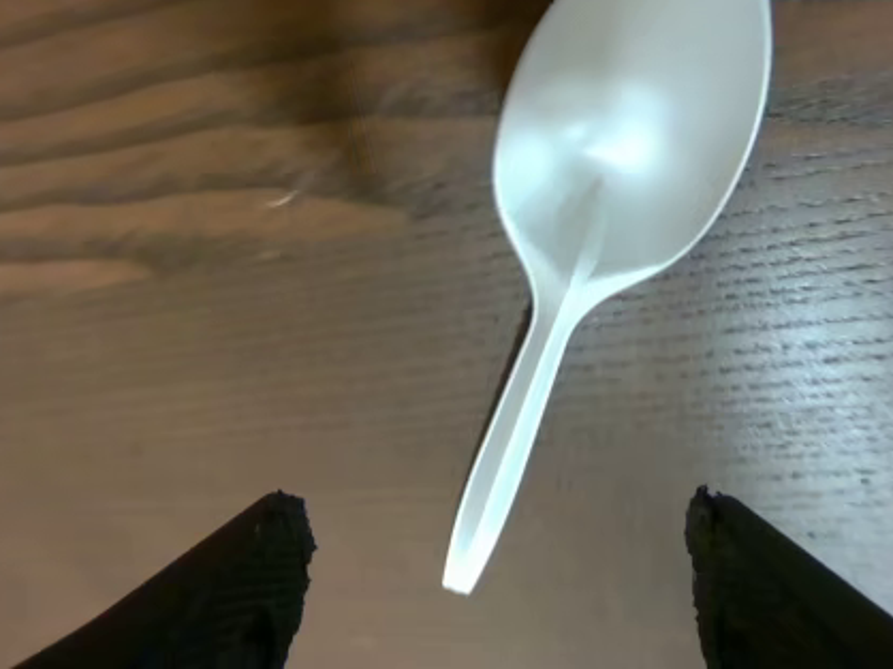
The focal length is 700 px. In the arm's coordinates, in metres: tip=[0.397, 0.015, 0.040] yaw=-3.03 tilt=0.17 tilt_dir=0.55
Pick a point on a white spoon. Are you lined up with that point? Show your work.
White spoon: at (635, 101)
Where the gripper would land: (522, 337)
Error right in the image ≈ 0.016 m
Error up in the image ≈ 0.050 m
Image right, in the arm's axes = (cos(yaw), sin(yaw)) = (cos(-3.03), sin(-3.03)) = (-0.994, -0.111)
Image up, in the arm's axes = (-sin(yaw), cos(yaw)) = (0.111, -0.994)
Move = error right * image right + error up * image up = 0.016 * (-0.994, -0.111) + 0.050 * (0.111, -0.994) = (-0.010, -0.051) m
Target = tip + move = (0.397, 0.015) + (-0.010, -0.051) = (0.387, -0.036) m
Distance to move = sqrt((-0.010)^2 + (-0.051)^2) = 0.052 m
Lined up (within 0.02 m)? 0.052 >= 0.02, so no
